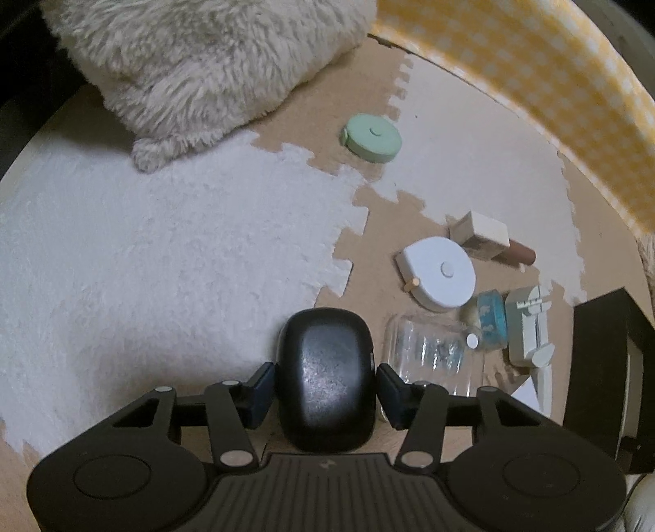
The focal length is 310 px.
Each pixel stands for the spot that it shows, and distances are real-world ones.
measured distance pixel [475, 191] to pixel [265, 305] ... 21.9 cm
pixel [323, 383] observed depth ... 13.5 cm
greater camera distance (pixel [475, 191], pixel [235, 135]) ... Pixel [475, 191]
